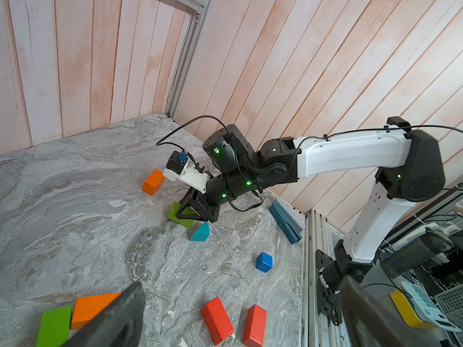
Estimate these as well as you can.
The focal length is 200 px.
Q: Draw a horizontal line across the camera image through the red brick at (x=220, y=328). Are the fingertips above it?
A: Yes.
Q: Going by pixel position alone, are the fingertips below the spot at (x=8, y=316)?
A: No.
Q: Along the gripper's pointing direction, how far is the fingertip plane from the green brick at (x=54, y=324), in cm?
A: Something like 8 cm.
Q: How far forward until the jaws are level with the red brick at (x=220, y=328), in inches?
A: 5 in ahead.
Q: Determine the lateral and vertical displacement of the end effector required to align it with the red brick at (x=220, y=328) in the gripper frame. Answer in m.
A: Move the gripper 0.04 m to the left and 0.28 m down.
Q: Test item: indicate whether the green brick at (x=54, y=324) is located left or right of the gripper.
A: Left for the green brick at (x=54, y=324).
